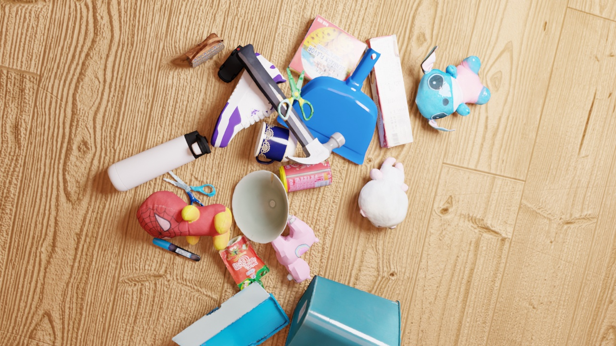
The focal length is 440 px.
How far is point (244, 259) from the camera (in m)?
1.08
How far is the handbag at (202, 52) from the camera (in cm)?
95.9
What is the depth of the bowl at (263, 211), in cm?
106.9
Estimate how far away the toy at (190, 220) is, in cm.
102.6
